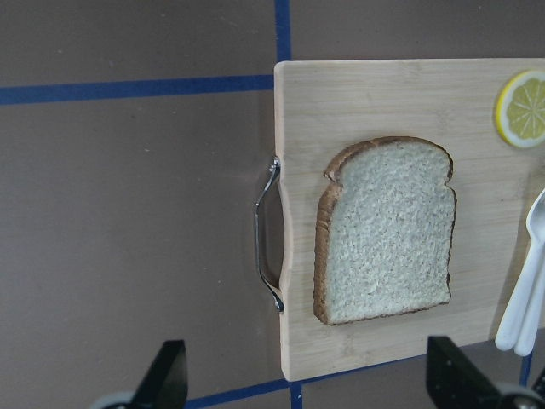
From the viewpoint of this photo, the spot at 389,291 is 0.297 m away.
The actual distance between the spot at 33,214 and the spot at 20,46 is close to 0.099 m.
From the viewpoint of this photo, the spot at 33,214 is 0.247 m away.
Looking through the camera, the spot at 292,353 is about 0.302 m away.
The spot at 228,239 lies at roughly 0.283 m from the camera.
